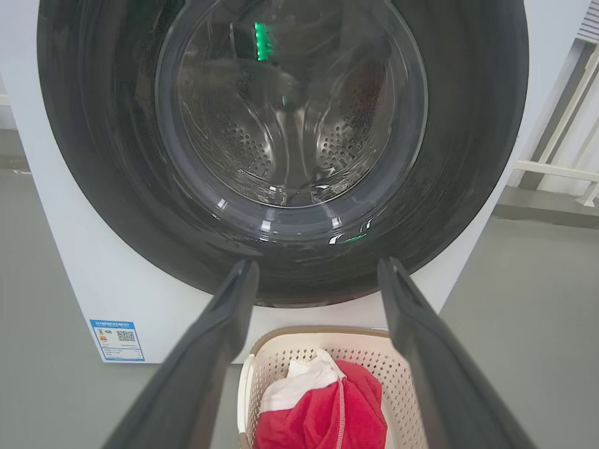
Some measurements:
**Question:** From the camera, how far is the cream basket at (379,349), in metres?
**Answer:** 0.511 metres

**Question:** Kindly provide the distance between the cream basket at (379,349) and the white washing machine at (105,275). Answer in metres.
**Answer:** 0.439 metres

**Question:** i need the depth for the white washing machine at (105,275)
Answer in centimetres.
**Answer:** 43.6 centimetres

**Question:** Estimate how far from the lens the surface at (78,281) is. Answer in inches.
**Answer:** 17.3 inches

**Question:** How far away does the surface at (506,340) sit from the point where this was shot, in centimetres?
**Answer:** 69.1 centimetres

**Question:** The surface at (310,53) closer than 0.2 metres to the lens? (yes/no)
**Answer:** no

